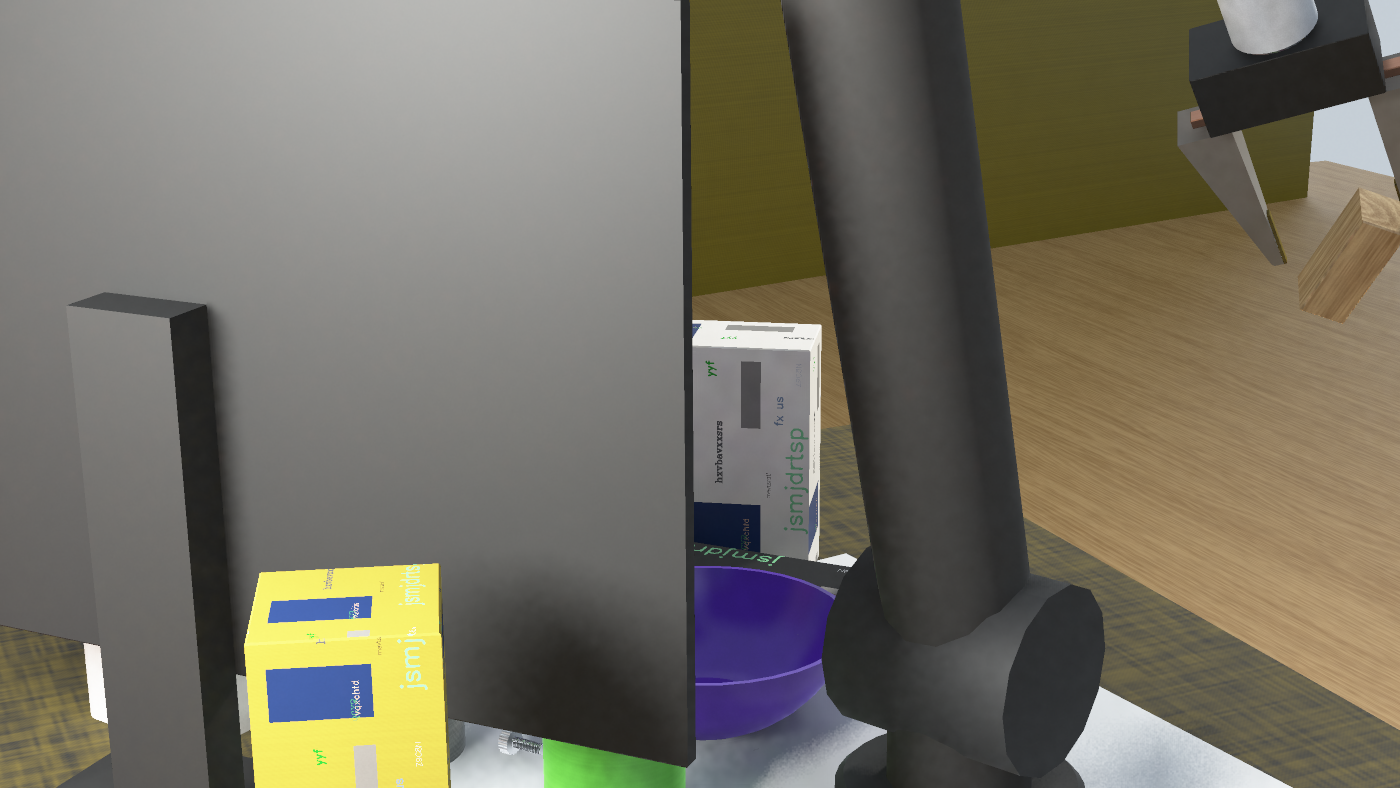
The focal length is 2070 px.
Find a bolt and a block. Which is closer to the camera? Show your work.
Bolt: pixel (517, 743), depth ≈ 108.8 cm
Block: pixel (1350, 256), depth ≈ 123.2 cm
Depths: 108.8 < 123.2
Answer: bolt
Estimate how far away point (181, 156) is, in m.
0.875
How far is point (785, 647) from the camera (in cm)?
117.5
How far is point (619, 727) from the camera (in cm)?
86.0
